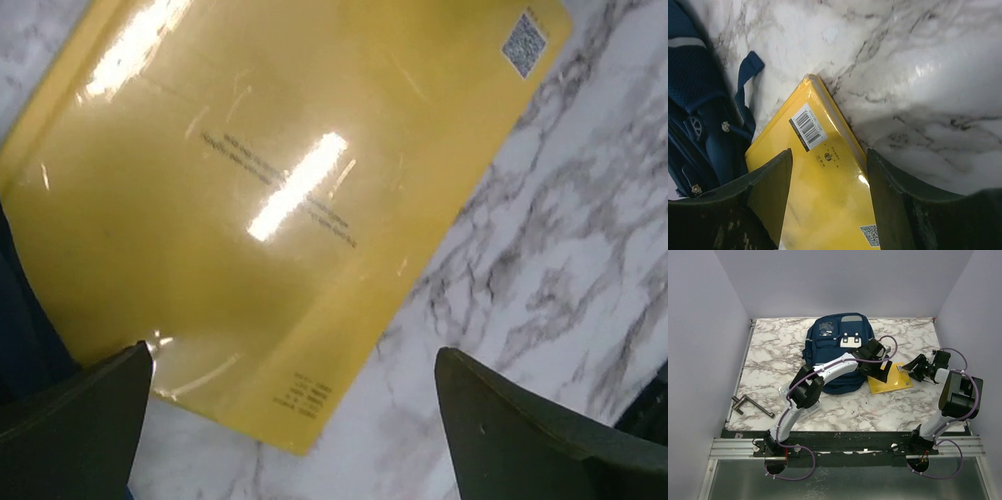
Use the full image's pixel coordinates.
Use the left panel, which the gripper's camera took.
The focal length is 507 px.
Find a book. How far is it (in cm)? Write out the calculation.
Location: (285, 160)
Edge pixels: (79, 25), (435, 247)
Apparent span = √((435 − 79)² + (247 − 25)²) = 420 px
True span ≈ 14.7 cm
Distance from the camera = focal length × true span / apparent span = 507 × 14.7 / 420 = 17.7 cm
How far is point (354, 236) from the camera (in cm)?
19.2
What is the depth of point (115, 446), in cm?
12.1
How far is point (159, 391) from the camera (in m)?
0.18
